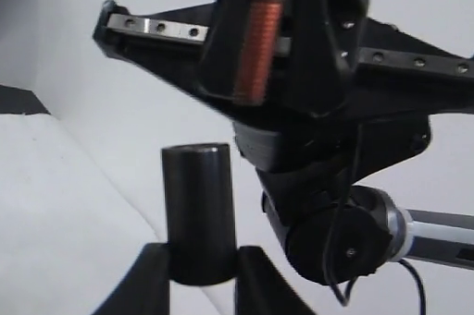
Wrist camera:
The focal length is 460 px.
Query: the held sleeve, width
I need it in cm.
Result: about 1.7 cm
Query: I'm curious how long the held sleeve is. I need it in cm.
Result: about 3.4 cm
